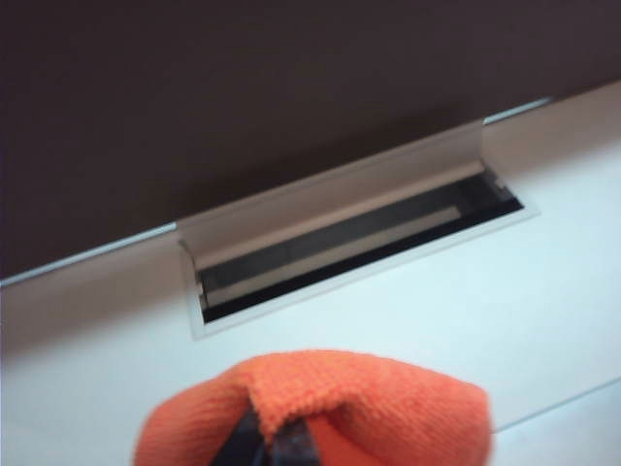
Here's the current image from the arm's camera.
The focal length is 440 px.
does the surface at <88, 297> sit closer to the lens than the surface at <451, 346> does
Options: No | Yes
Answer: No
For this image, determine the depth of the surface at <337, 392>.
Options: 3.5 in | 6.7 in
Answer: 3.5 in
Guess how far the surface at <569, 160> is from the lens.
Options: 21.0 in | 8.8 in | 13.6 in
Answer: 21.0 in
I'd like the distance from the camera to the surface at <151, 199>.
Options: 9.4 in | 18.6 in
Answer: 18.6 in
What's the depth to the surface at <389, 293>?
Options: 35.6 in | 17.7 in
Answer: 17.7 in
